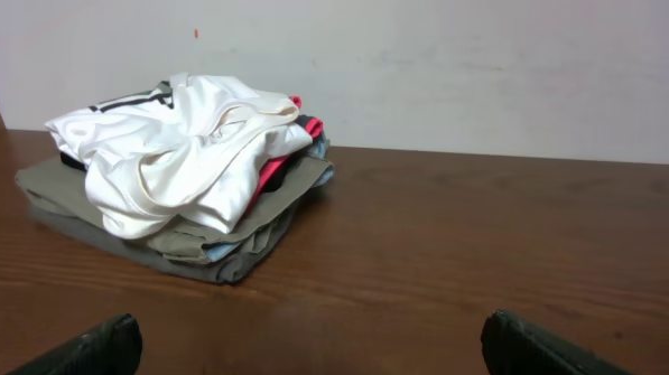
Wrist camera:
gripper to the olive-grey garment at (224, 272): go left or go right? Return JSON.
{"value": "left"}

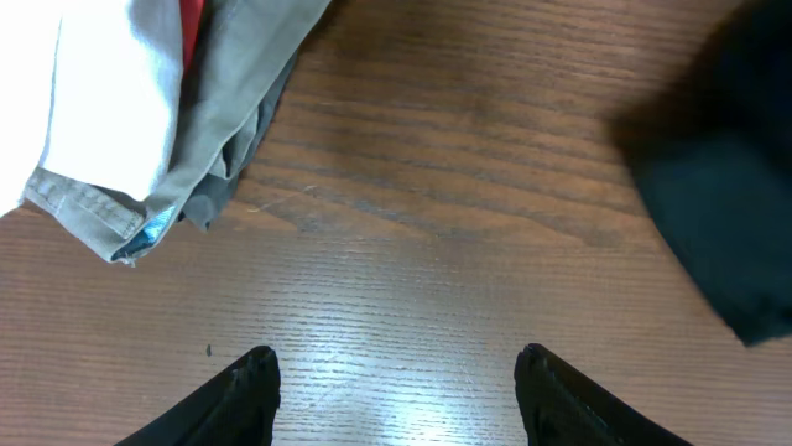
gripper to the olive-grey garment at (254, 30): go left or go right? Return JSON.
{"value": "left"}

